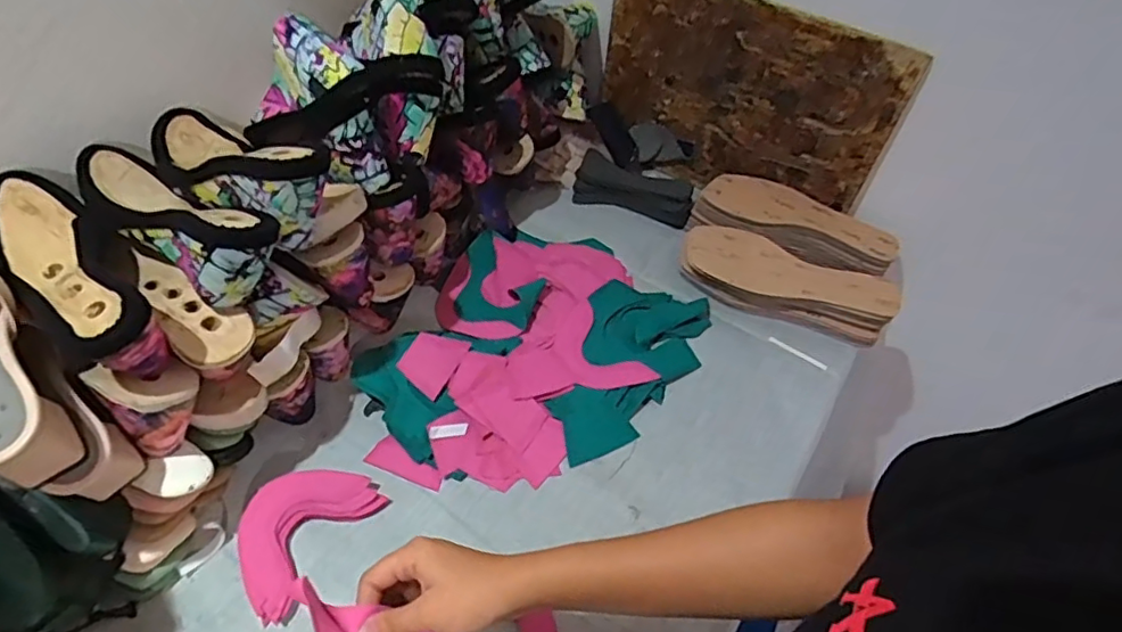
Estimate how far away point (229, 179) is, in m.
0.532
